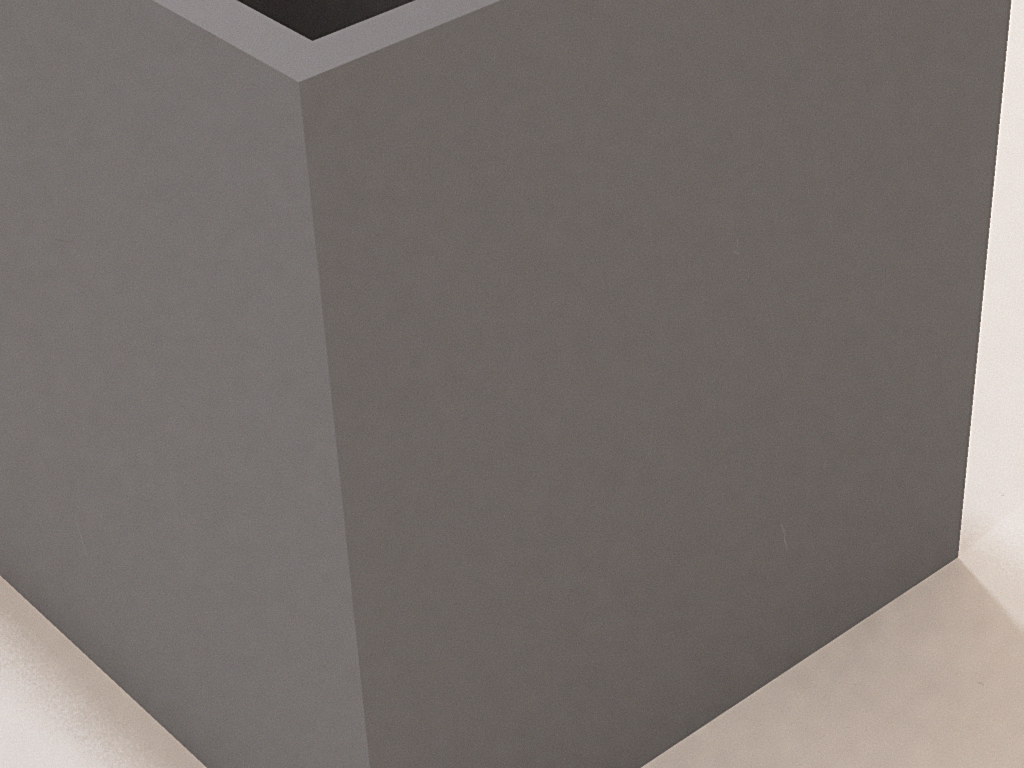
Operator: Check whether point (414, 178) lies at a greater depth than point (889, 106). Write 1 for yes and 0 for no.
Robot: 0
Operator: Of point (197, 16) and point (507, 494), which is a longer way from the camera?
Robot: point (507, 494)
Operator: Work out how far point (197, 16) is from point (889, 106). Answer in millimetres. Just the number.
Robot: 173
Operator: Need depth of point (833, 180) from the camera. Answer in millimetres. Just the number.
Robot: 512
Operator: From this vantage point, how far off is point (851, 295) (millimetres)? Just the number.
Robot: 536
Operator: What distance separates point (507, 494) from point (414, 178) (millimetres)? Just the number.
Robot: 87
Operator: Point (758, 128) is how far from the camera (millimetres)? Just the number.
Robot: 486
